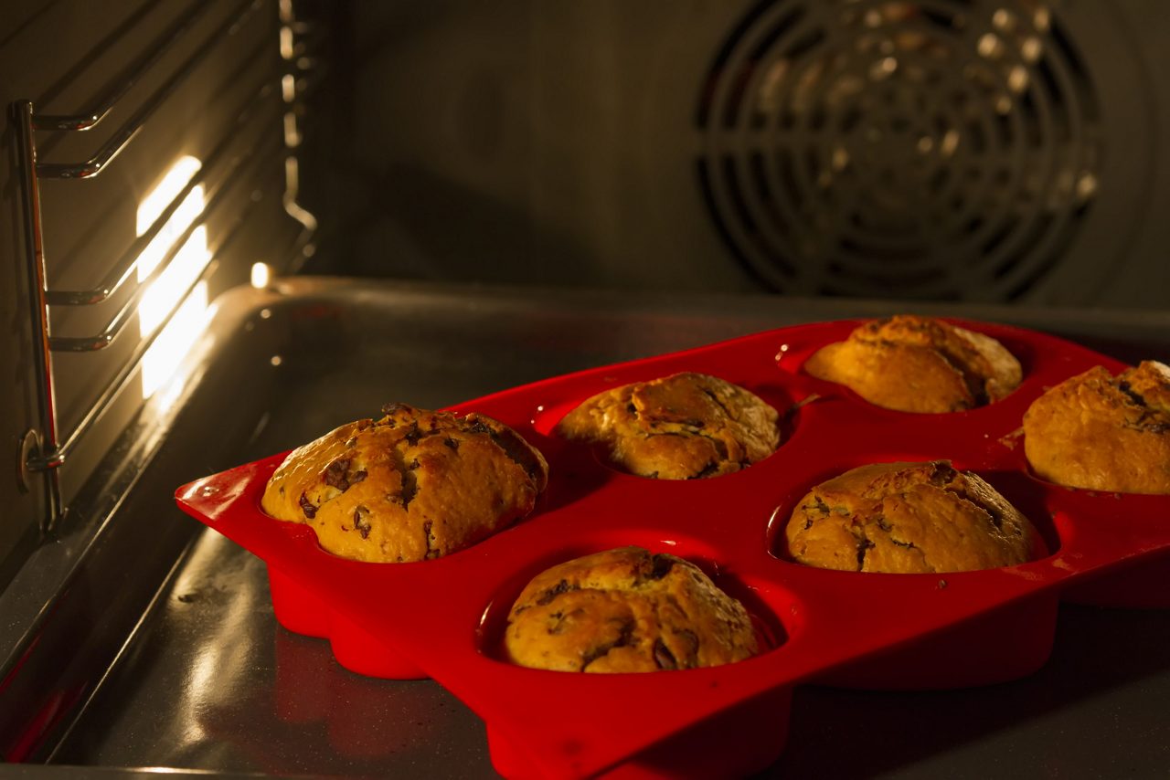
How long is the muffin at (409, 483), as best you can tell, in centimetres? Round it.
I make the muffin at (409, 483) about 8 centimetres.
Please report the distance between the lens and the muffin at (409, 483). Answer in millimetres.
It's about 536 millimetres away.
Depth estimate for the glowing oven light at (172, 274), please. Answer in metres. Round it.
Looks like 0.66 metres.
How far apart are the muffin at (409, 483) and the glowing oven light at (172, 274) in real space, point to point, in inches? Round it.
It comes to 6 inches.
